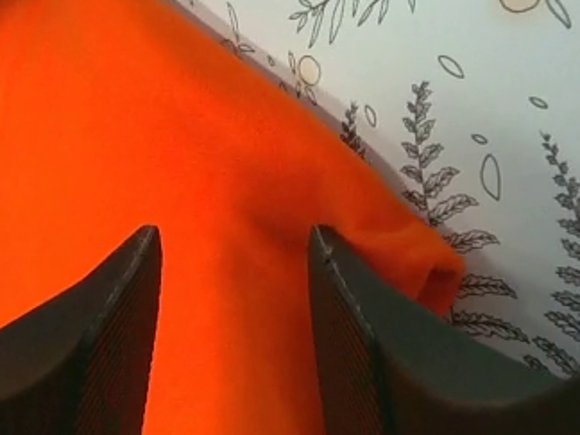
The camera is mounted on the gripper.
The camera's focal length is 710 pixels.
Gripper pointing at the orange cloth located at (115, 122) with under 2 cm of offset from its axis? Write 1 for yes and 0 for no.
0
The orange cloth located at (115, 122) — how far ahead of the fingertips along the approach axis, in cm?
6.1
